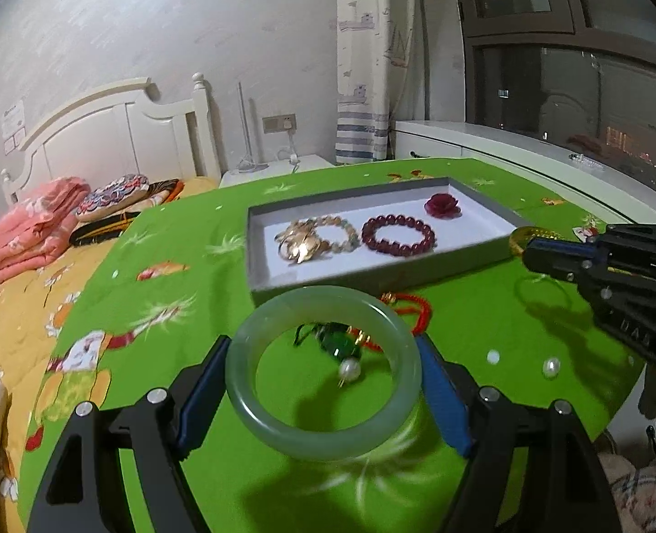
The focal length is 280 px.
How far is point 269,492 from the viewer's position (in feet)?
0.347

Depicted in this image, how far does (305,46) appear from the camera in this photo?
112.2 centimetres

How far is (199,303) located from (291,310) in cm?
14.8

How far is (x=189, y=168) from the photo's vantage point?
1.271 metres

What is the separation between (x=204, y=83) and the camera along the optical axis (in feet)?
3.581

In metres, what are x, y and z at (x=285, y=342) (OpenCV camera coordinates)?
(-0.030, 0.054, 0.192)

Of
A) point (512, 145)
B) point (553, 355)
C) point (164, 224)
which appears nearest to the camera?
point (553, 355)

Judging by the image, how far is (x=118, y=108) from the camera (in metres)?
0.963

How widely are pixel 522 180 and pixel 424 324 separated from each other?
494mm

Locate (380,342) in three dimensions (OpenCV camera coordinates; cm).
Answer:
(2.4, 3.4, 12.0)

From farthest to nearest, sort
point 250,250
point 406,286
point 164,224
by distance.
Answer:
point 164,224, point 250,250, point 406,286

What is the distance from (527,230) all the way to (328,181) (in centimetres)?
37.2

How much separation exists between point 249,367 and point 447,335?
0.465ft

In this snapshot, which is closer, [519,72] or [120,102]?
[519,72]

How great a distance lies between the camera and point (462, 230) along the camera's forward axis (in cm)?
30.1

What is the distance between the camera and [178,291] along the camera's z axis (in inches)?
9.75

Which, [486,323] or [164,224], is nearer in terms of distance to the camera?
[486,323]

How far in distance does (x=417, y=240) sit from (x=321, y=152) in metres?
1.334

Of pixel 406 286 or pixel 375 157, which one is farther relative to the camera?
pixel 375 157

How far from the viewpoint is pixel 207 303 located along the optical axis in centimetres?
23.0

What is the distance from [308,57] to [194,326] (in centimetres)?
147.9

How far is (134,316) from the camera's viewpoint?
8.71 inches

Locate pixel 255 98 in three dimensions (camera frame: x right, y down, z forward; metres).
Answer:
(-0.367, -0.857, 1.216)
